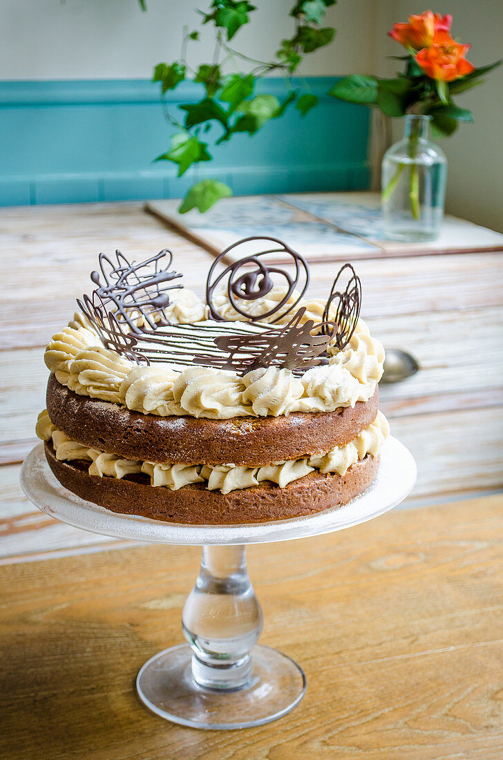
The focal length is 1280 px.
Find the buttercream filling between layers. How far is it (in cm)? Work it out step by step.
Position in the image: (215, 473)
Opposite edges: (58, 458), (374, 455)
Apparent size = √((374 − 58)² + (458 − 455)²) = 316 px
Physical size ≈ 21.3 cm
Distance = focal length × physical size ÷ apparent size = 1280 × 21.3 ÷ 316 = 86.3 cm
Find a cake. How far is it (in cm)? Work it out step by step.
Position in the image: (215, 394)
Opposite edges: (48, 396), (377, 390)
Apparent size = √((377 − 48)² + (396 − 390)²) = 329 px
Physical size ≈ 22.3 cm
Distance = focal length × physical size ÷ apparent size = 1280 × 22.3 ÷ 329 = 86.8 cm
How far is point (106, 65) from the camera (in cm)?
155.2
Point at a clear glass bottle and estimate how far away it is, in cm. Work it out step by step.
Position in the image: (413, 185)
Opposite edges: (410, 242), (418, 115)
Apparent size = √((418 − 410)² + (242 − 115)²) = 127 px
Physical size ≈ 13.7 cm
Distance = focal length × physical size ÷ apparent size = 1280 × 13.7 ÷ 127 = 138.1 cm
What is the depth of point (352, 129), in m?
1.708
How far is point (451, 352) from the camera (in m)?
1.365
